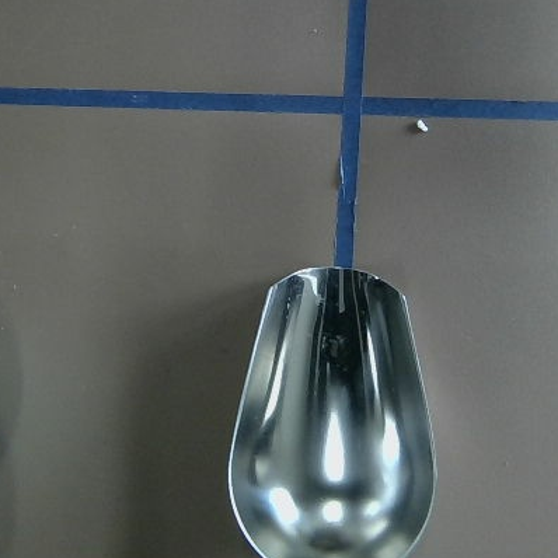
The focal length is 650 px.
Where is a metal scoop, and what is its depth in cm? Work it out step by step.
Pixel: (332, 467)
Edge pixels: (239, 416), (428, 416)
Size in the image = 428 - 239 = 189 px
Physical size ≈ 9.2 cm
Distance from the camera = focal length · physical size / size in the image = 650 · 9.2 / 189 = 31.6 cm
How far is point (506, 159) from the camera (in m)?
0.346
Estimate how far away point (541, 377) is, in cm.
33.7
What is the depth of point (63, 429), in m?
0.362
